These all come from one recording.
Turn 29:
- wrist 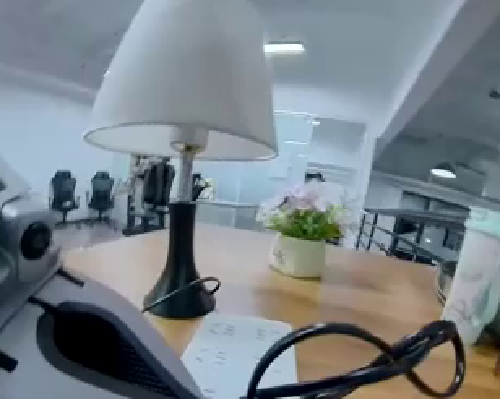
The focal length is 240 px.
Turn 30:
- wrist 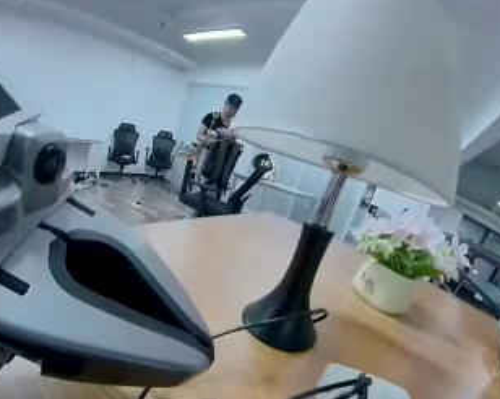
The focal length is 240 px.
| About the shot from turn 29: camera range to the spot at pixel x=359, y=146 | 408.3cm |
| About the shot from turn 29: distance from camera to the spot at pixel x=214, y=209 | 364.4cm |
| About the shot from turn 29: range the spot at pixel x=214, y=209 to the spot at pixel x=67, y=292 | 357.0cm |
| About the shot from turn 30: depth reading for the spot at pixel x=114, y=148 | 456.7cm |
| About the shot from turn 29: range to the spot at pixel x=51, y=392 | 5.2cm |
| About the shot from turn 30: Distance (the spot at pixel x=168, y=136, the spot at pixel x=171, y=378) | 570.6cm |
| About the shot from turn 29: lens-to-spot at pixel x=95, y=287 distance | 11.6cm |
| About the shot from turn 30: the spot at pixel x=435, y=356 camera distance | 28.4cm |
